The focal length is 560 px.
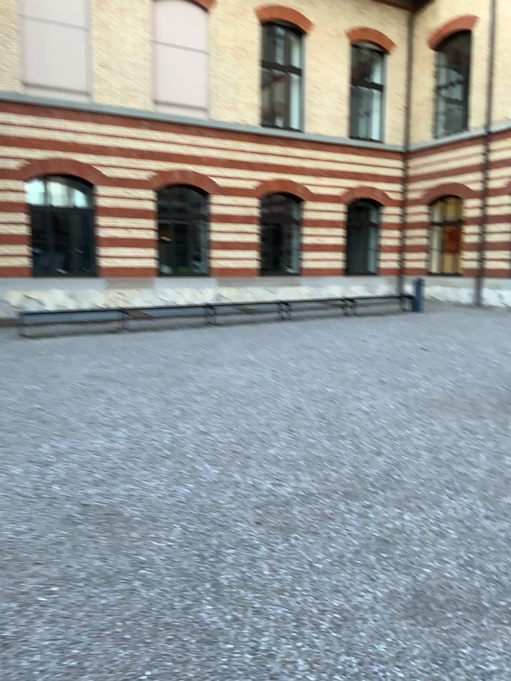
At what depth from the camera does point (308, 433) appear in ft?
16.1

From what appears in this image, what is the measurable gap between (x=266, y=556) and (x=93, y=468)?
1.73 m

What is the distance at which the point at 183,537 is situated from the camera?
10.2 ft

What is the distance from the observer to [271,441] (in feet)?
15.5

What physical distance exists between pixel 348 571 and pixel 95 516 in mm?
1537

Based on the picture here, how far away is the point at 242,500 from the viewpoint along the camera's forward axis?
360cm

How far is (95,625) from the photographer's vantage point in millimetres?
2377

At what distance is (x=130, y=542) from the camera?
306 cm

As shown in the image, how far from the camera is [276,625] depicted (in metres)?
2.40

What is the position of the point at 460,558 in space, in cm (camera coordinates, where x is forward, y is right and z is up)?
(292, 107, -117)

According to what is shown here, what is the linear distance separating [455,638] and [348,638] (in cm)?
44

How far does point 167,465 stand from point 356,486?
4.57 feet

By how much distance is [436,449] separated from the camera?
4508mm

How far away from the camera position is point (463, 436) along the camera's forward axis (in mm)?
4809

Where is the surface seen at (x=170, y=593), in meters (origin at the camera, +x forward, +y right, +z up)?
(2.60, -0.39, -1.20)

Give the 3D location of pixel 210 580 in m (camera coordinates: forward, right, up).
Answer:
(2.70, -0.21, -1.19)
